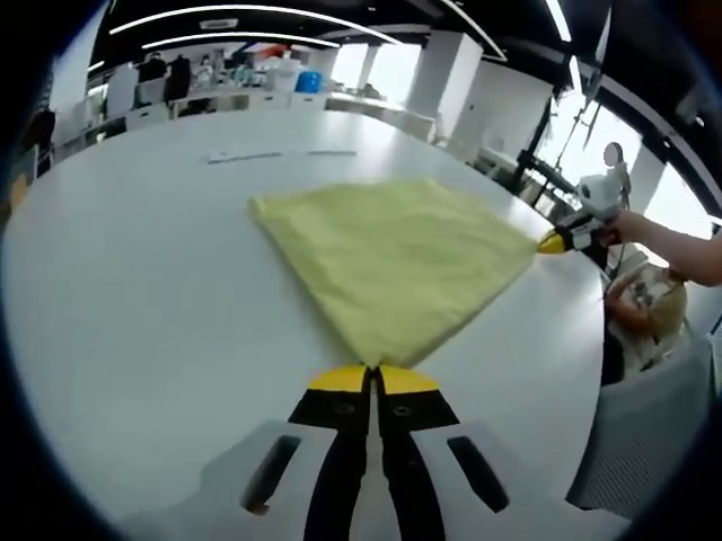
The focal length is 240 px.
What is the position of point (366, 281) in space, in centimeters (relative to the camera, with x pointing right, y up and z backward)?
(-0.4, -1.1, -18.0)

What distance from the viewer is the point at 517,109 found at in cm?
310.5

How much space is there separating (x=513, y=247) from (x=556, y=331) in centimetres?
14.8

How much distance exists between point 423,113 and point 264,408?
14.885 feet

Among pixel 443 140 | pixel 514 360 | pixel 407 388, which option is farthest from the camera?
pixel 443 140

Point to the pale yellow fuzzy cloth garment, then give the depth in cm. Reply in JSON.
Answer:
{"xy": [389, 253], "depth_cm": 21.3}

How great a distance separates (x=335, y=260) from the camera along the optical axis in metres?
0.190

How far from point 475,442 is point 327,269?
151 millimetres

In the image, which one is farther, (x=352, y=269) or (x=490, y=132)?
(x=490, y=132)

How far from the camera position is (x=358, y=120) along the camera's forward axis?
0.848m

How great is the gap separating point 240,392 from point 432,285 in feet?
0.534

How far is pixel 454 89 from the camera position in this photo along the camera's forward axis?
10.324 ft

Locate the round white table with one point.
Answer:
[134,282]

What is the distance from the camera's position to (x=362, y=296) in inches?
6.57

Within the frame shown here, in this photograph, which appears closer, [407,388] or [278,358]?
[407,388]

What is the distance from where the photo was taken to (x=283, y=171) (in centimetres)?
31.0

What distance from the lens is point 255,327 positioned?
135mm

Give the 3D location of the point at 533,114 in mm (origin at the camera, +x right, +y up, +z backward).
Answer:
(2914, 2736, -2925)

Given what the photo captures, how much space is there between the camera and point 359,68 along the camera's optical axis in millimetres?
4287
